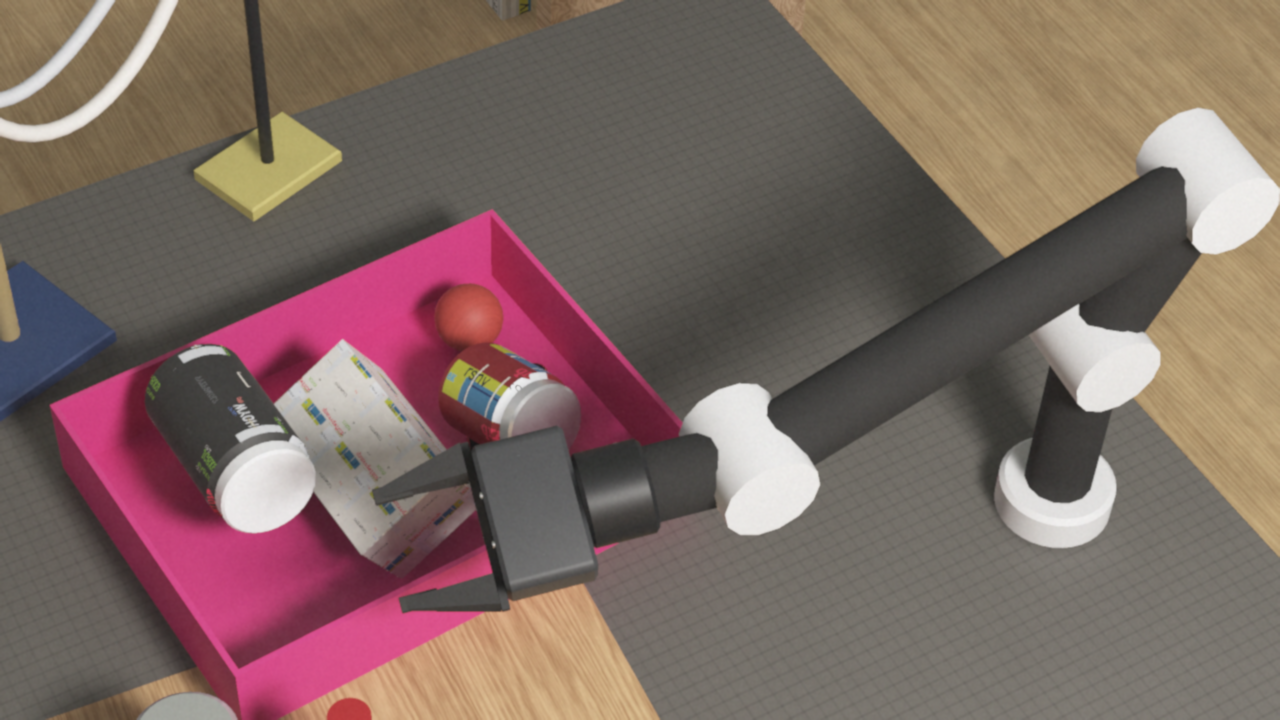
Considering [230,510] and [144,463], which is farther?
[144,463]

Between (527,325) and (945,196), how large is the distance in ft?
1.323

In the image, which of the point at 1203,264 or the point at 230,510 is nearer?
the point at 230,510

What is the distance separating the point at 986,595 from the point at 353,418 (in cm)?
50.4

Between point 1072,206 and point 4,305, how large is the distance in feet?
6.035

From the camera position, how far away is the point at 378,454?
1879 mm

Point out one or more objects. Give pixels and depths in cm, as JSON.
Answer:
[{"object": "box", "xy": [367, 454], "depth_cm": 188.3}, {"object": "ball", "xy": [468, 316], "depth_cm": 202.2}]

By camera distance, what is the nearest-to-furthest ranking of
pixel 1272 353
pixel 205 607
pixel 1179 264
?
1. pixel 1179 264
2. pixel 205 607
3. pixel 1272 353

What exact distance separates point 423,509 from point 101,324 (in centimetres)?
37.0

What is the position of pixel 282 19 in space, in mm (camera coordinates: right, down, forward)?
(-526, -501, 3669)

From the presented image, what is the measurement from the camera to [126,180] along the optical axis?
218.9 centimetres

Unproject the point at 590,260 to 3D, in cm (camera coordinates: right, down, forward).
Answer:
(-4.3, -8.6, 214.4)

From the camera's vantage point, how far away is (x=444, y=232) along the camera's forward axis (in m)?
2.054

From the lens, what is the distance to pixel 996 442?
2022 mm

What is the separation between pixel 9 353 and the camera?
6.658 feet

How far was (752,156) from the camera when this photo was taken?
2.238 m

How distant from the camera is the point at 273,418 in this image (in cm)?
185.5

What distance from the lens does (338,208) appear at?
7.137 feet
